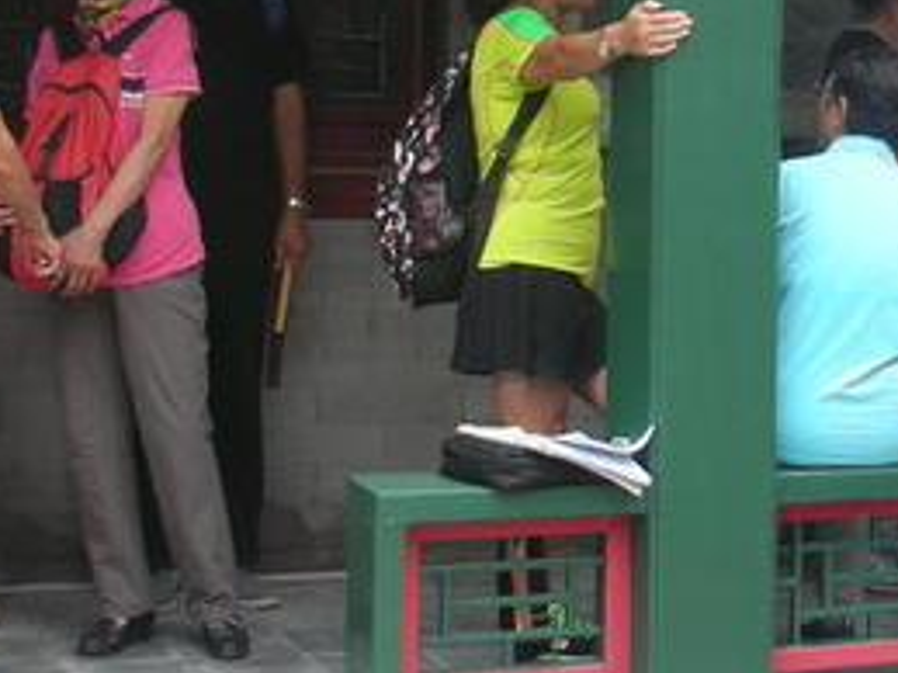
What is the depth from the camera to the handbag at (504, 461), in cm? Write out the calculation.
Edges: (440, 448), (586, 484)
Actual size across the view ≈ 28.4 cm
Size in the image = √((586 − 440)² + (484 − 448)²) = 150 px
Focal length ≈ 2100 px
Distance = focal length × actual size / size in the image = 2100 × 28.4 / 150 = 397.6 cm
